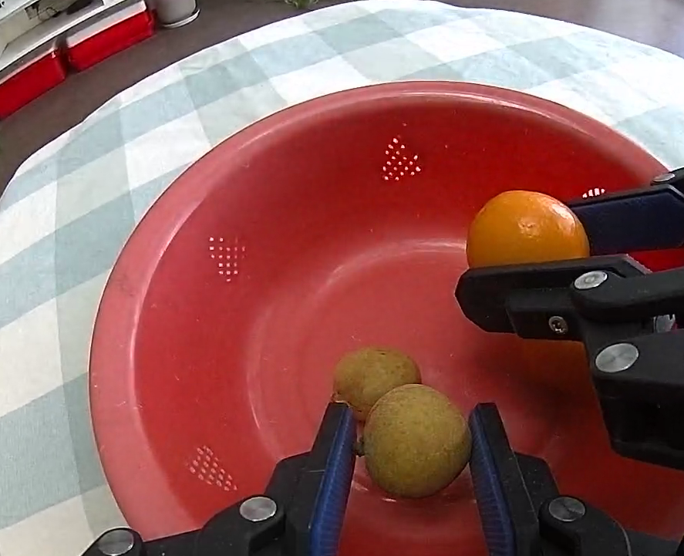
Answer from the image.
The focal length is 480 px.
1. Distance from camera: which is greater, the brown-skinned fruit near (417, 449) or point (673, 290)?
brown-skinned fruit near (417, 449)
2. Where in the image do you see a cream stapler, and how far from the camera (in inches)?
not in the image
